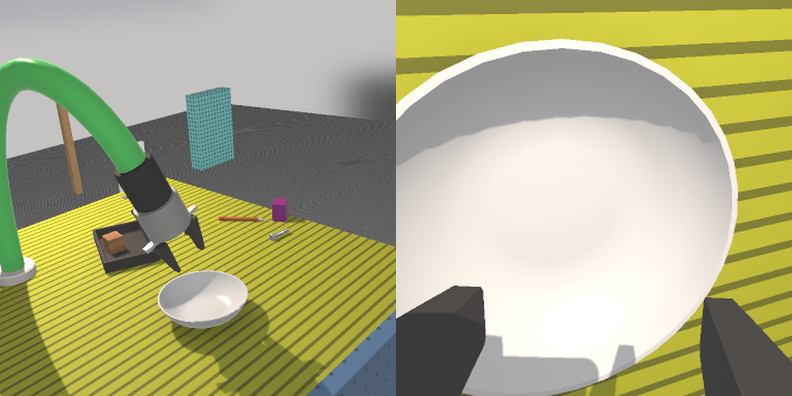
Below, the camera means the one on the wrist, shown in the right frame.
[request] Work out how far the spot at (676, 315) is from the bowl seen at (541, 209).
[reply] about 8.5 cm
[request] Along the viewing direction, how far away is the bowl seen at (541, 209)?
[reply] about 19.4 cm
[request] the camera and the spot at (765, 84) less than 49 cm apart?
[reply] yes
